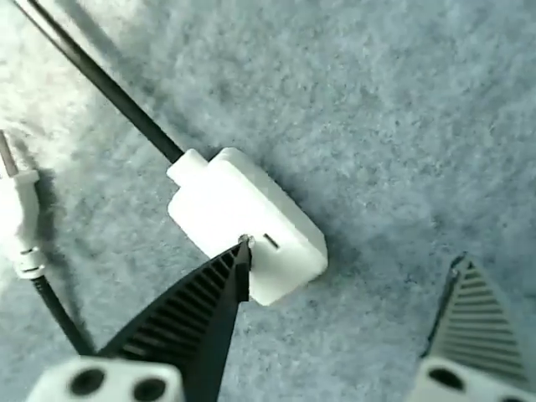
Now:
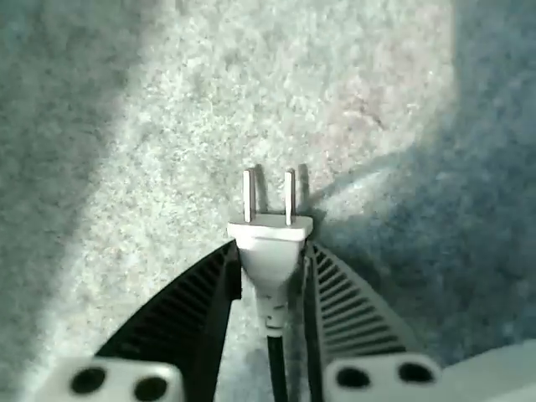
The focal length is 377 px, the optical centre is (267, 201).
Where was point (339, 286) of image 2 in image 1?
on the gripper
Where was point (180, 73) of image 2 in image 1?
out of view
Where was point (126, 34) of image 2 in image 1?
out of view
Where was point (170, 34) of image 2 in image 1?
out of view
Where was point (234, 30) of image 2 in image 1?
out of view
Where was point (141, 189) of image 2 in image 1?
out of view
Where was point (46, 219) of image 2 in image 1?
out of view
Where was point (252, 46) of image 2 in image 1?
out of view
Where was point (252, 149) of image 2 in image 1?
out of view
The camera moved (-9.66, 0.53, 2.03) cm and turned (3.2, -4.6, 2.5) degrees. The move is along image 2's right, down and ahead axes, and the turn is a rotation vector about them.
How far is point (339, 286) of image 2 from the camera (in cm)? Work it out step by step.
In image 1: it moves with the camera, so can't triangulate
Depth by eye ≈ 10.1 cm
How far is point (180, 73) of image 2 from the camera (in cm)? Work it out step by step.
In image 1: out of view, so can't triangulate
Depth by eye ≈ 10.3 cm
